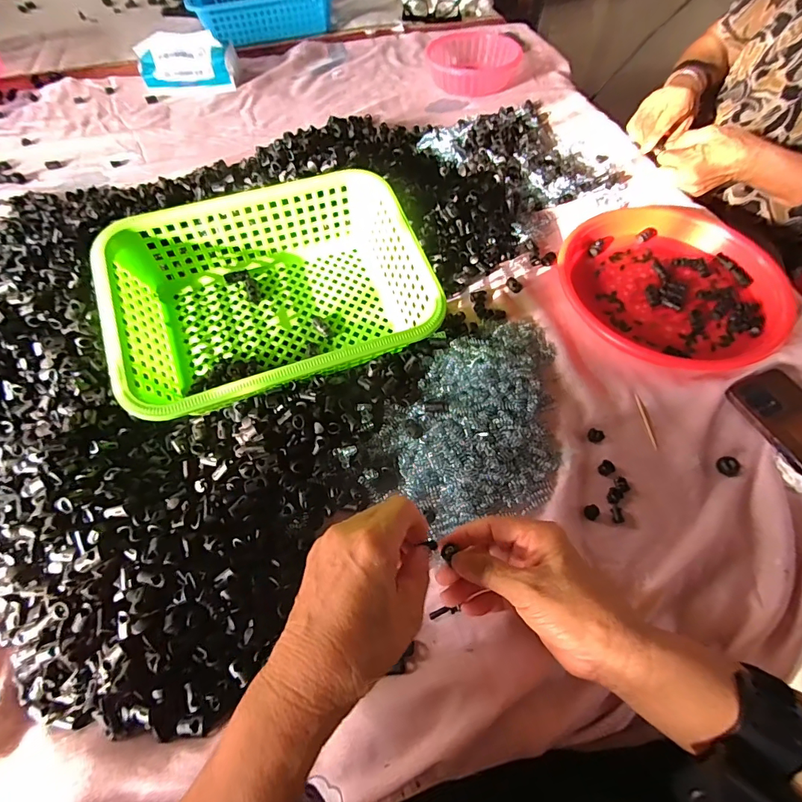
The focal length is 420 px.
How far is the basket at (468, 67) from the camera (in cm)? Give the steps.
Edge pixels: (425, 54), (524, 54)
Real size: about 18.7 cm
Apparent size = 524 - 425 = 99 px
Distance from the camera = focal length * real size / apparent size = 420 * 18.7 / 99 = 79.3 cm
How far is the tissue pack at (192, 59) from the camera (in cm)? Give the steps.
Edge pixels: (137, 64), (237, 60)
Real size: about 18.1 cm
Apparent size = sqrt((237 - 137)^2 + (64 - 60)^2) = 100 px
Distance from the camera = focal length * real size / apparent size = 420 * 18.1 / 100 = 76.0 cm
